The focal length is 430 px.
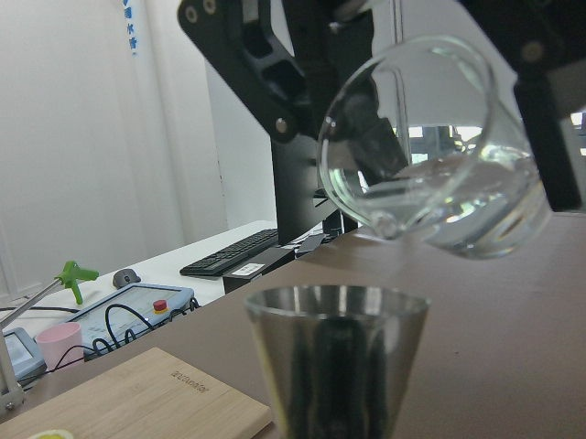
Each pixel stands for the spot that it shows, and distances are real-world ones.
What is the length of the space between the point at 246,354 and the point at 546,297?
1.568 feet

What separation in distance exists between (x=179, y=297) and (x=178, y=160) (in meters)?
1.682

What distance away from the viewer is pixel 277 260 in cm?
110.9

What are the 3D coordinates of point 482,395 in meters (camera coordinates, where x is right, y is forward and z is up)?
(0.208, 0.467, -0.191)

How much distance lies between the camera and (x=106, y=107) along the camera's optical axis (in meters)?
2.555

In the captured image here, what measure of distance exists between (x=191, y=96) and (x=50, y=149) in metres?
0.823

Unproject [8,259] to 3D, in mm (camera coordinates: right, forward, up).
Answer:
(-1475, 2198, -194)

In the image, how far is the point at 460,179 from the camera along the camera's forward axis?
122 mm

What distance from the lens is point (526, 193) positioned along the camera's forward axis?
12.5cm

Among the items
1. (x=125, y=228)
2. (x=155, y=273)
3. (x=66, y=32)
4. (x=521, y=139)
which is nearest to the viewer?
(x=521, y=139)

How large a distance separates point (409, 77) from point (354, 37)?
0.094ft

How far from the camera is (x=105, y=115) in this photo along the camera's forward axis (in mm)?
2555

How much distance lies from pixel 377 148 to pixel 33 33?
2692 mm

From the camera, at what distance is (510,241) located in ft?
0.460

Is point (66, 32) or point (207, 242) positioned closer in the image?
point (207, 242)

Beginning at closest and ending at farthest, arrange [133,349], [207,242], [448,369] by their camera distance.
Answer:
[448,369] → [133,349] → [207,242]

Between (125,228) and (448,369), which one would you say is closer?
(448,369)

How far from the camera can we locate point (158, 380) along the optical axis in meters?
0.531

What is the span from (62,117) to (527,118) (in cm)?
269.0

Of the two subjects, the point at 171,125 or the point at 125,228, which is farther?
the point at 125,228

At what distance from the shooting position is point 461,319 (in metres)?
0.635

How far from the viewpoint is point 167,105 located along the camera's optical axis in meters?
2.486

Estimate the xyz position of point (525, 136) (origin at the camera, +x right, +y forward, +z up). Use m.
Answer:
(0.062, 0.114, 0.023)
